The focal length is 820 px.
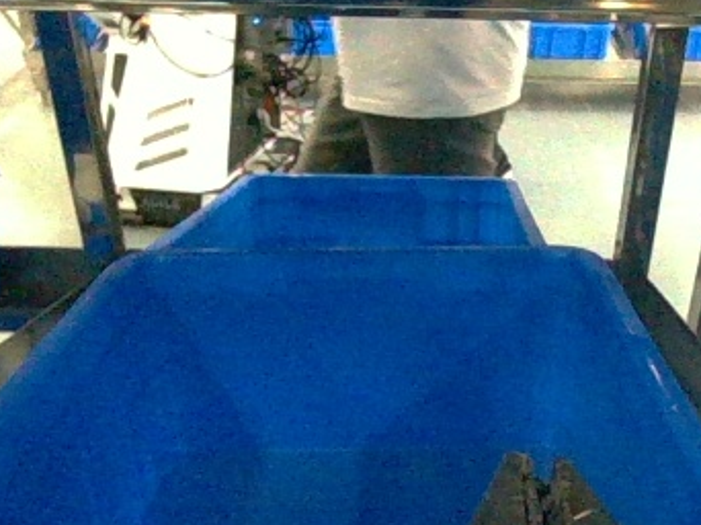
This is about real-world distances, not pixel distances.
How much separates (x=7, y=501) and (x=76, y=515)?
0.077m

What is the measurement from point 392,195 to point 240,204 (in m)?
0.193

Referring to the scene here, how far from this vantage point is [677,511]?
1.136 ft

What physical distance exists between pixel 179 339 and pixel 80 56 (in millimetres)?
504

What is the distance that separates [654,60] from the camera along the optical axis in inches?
35.96

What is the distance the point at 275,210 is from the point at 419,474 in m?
0.516

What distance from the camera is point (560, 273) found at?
56.0cm

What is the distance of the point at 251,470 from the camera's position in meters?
0.602

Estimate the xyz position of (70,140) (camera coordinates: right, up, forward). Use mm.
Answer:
(-322, 140, 1008)

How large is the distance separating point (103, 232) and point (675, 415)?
84.3 centimetres

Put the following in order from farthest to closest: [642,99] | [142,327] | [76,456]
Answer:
1. [642,99]
2. [142,327]
3. [76,456]

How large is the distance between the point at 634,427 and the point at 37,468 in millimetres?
301

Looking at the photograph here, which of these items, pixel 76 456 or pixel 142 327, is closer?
pixel 76 456

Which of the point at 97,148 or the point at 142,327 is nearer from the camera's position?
the point at 142,327

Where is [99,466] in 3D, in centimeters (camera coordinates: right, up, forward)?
(-14.3, -11.8, 48.8)

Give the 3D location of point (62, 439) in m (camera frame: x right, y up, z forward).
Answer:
(-0.148, -0.092, 0.441)

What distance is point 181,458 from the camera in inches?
24.03

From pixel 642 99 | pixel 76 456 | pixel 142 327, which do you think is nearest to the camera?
pixel 76 456

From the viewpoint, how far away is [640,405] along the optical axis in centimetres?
40.7

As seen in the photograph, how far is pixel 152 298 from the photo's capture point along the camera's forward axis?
58.6 centimetres

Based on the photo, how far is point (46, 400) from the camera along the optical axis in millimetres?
427

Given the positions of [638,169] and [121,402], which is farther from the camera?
[638,169]

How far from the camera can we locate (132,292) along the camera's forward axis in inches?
21.98
